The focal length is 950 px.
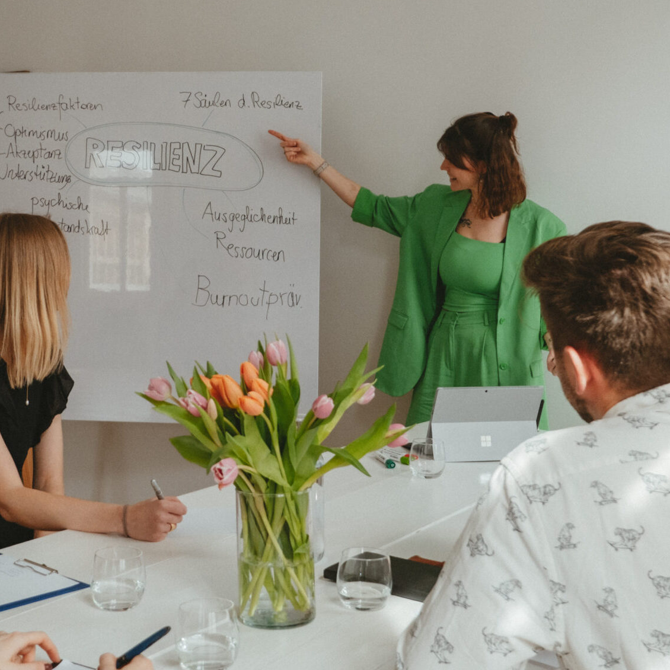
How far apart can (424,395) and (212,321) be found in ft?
2.67

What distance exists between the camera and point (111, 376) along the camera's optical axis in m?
3.48

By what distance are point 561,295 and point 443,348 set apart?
1.96 m

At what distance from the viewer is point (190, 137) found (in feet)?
11.1

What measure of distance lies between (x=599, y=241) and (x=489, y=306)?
1.94 m

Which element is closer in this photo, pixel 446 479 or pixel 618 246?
pixel 618 246

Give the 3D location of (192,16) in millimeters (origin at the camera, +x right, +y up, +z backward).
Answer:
(-543, 1219, -3581)

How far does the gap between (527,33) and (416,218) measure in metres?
0.72

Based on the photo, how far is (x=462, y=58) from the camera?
10.8 ft

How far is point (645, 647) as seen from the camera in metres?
1.06

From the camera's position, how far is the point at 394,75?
11.0ft

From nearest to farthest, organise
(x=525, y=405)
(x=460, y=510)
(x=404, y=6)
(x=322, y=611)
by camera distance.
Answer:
(x=322, y=611) < (x=460, y=510) < (x=525, y=405) < (x=404, y=6)

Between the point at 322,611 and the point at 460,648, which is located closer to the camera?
the point at 460,648

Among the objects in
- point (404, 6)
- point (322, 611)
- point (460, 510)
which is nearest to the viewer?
point (322, 611)

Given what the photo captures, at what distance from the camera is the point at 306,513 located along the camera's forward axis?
4.50 feet

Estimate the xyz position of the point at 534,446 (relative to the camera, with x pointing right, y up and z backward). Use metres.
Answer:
(0.23, -0.13, -1.12)

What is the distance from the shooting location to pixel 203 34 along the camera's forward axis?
11.7 ft

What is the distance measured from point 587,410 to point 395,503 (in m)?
0.80

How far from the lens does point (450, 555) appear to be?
3.64 ft

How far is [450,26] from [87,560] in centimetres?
235

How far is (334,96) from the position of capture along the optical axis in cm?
344

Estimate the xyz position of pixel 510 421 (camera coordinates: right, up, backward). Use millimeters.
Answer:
(424, -209, -2344)

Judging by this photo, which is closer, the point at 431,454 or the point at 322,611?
the point at 322,611
